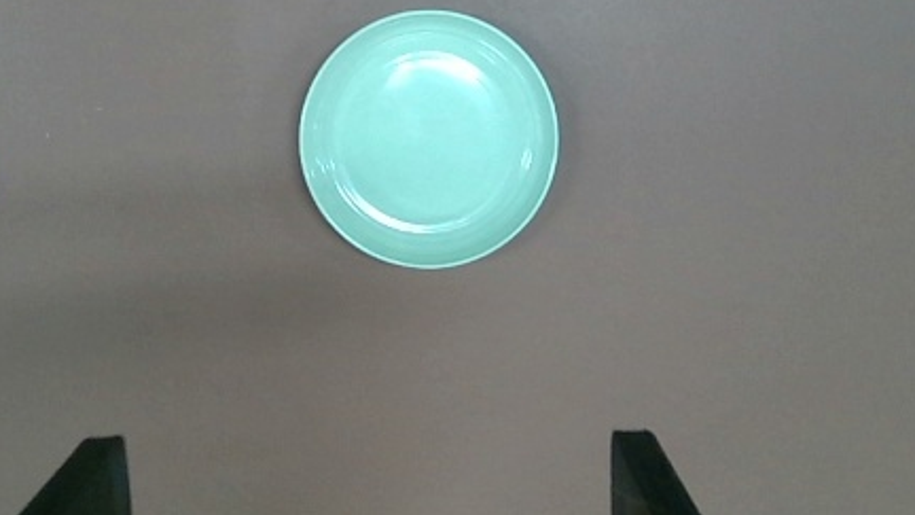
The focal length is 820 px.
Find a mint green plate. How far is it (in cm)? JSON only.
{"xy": [431, 140], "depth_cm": 65.0}
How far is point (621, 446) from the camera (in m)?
0.145
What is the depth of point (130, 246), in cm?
65.4
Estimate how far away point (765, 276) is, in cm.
67.0
